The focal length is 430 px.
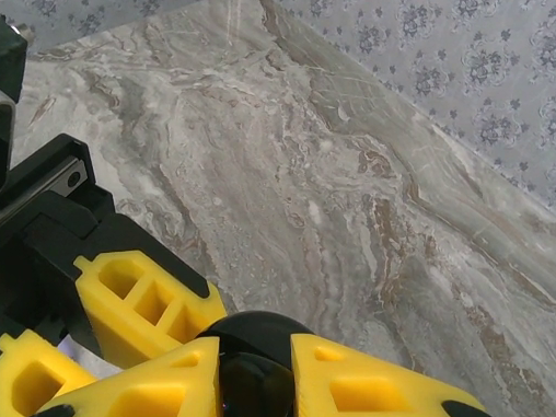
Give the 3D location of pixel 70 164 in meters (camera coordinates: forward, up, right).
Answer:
(0.141, 0.015, -0.071)

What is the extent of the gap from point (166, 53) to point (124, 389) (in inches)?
24.97

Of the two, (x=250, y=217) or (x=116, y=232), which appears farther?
(x=250, y=217)

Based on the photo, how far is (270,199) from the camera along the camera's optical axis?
1.659 ft

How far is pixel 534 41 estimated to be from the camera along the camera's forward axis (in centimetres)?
50.2

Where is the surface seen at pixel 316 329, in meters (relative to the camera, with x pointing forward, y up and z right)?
(0.426, -0.119, 0.038)

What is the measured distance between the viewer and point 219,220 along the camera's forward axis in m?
0.478

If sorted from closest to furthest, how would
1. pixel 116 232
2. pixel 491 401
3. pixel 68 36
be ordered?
pixel 116 232
pixel 491 401
pixel 68 36

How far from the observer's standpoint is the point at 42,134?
50.5 centimetres

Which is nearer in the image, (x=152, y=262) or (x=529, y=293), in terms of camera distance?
(x=152, y=262)

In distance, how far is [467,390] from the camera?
0.418m

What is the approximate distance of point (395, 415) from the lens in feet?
0.203

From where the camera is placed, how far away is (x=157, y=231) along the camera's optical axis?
0.457 metres

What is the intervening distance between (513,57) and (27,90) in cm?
62.0

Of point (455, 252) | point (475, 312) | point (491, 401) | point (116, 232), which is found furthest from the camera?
point (455, 252)

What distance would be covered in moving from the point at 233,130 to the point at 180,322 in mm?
456

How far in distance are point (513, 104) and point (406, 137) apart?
0.135 m

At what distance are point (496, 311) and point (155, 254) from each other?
1.465ft

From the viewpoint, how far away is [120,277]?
124 millimetres

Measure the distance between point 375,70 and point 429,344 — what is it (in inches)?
17.22

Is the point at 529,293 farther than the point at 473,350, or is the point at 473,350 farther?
the point at 529,293

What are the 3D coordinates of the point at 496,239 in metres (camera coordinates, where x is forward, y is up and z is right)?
(0.528, -0.037, 0.261)

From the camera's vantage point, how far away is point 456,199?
0.554m
